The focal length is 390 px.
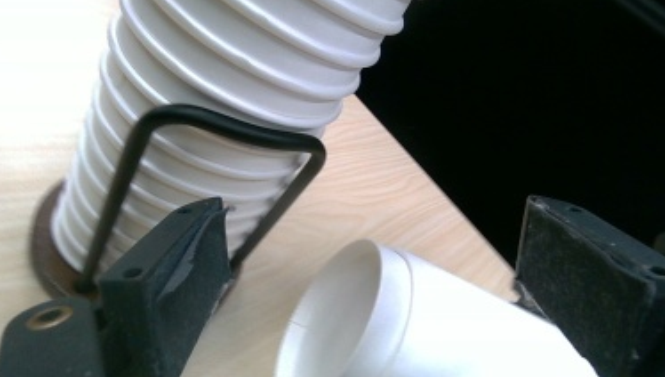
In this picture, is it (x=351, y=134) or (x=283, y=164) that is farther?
(x=351, y=134)

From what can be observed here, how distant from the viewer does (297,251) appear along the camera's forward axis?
0.29m

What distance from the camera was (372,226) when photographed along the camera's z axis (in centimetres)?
36.6

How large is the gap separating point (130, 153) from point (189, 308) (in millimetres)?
67

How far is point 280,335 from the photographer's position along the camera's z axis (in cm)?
23.0

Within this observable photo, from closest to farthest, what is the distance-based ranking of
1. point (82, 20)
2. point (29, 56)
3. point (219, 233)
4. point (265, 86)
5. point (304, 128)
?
point (219, 233), point (265, 86), point (304, 128), point (29, 56), point (82, 20)

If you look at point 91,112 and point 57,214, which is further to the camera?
point 57,214

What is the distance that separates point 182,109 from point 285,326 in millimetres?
165

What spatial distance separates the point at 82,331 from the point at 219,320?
166 mm

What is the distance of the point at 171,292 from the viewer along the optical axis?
70mm

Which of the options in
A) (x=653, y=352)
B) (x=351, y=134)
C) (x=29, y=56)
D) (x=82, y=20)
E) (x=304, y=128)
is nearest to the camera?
(x=653, y=352)

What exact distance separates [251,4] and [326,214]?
247 mm

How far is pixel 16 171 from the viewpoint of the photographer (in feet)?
0.68

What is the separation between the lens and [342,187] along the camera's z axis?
38.2 centimetres

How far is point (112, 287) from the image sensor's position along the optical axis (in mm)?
63

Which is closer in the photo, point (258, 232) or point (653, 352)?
point (653, 352)

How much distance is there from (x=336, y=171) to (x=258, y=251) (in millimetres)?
156

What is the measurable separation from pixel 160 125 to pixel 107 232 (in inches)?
2.36

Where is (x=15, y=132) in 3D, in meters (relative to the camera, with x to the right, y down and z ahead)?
(-0.182, -0.032, 0.222)

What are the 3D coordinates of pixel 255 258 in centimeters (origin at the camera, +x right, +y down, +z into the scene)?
(-5.2, 4.7, 25.9)

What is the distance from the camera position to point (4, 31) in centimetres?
27.0

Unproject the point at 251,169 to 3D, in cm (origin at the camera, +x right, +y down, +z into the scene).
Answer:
(-3.0, -0.7, 14.2)

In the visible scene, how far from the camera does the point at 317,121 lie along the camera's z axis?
5.45 inches
